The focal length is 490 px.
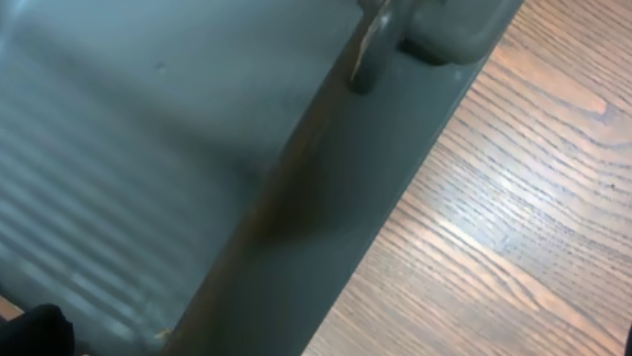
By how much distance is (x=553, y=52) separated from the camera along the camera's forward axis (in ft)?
1.030

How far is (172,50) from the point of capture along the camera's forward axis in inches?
12.68

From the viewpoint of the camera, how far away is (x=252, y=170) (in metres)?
0.325

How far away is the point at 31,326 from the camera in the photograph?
88 millimetres

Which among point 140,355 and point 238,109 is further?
point 140,355

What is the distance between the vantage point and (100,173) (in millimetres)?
336

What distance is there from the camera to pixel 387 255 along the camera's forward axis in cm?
33.7

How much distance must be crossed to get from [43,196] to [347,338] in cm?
23.1

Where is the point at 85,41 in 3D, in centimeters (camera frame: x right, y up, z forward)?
(-15.3, 9.1, 32.7)

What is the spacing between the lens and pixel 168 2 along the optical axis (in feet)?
1.047

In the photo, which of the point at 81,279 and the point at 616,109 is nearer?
the point at 616,109

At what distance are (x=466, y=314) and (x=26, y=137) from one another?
322 mm

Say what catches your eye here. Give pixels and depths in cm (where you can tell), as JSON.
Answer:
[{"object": "wire handle", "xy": [385, 17]}, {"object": "dark grey plastic basket", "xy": [75, 115], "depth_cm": 33.3}]

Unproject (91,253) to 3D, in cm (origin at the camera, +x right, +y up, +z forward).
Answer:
(-15.3, -5.2, 34.3)

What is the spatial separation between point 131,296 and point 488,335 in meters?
0.245

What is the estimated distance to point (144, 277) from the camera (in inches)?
13.41
